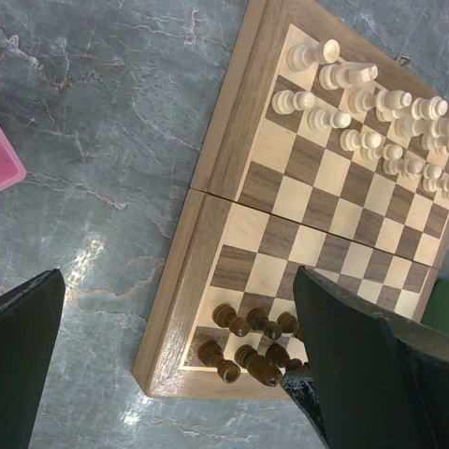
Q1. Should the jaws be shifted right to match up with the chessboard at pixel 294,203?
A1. Yes.

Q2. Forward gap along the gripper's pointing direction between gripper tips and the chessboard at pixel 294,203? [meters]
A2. 0.118 meters.

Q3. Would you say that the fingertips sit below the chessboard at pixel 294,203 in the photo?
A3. Yes.

